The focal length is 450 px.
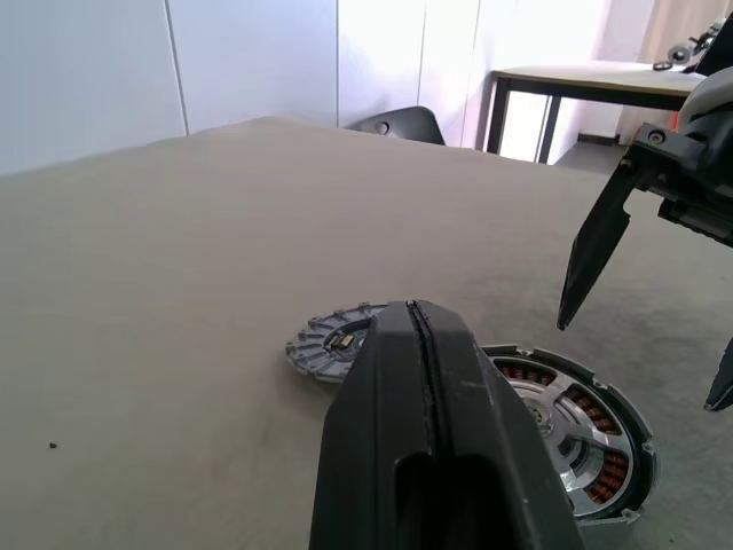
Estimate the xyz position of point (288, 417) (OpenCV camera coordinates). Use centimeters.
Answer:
(-3.4, 6.2, 20.5)

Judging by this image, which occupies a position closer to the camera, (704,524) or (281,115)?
(704,524)

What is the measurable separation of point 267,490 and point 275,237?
240 millimetres

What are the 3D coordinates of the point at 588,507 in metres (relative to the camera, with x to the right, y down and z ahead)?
(0.075, 0.075, 0.148)

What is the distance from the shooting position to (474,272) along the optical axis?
1.098 feet

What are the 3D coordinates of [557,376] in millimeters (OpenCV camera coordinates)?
(84, 42, 194)

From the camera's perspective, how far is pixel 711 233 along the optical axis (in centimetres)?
19.0

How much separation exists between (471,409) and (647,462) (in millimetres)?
150

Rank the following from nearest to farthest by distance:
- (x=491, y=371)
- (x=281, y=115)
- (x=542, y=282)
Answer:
(x=491, y=371), (x=542, y=282), (x=281, y=115)

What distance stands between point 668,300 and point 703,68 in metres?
0.165

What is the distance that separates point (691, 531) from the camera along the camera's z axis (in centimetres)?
16.0

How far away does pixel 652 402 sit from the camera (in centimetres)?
21.1

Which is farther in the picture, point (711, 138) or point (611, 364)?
point (611, 364)

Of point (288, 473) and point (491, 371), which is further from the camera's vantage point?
point (288, 473)

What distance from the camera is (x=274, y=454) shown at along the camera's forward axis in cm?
18.8

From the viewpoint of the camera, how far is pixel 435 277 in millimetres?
324

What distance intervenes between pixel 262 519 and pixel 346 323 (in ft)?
0.344

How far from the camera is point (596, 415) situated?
17.8 cm

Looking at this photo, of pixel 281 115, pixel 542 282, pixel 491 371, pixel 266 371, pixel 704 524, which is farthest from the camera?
pixel 281 115

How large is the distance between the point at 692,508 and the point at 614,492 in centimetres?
4.2

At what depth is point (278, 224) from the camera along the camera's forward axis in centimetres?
40.5

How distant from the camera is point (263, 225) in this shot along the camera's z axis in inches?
15.84

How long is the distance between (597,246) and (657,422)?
0.084 m
